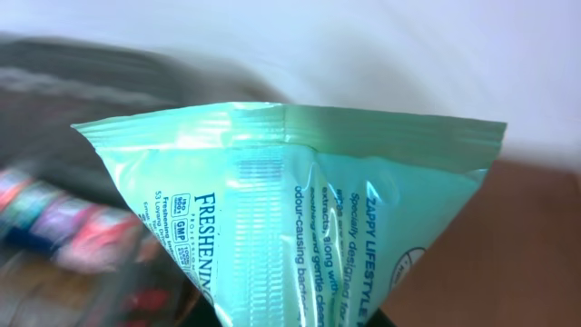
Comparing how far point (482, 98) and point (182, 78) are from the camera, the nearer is point (482, 98).
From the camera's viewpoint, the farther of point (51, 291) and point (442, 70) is point (442, 70).
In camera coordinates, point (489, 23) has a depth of 0.345 m.
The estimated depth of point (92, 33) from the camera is 0.461 m.
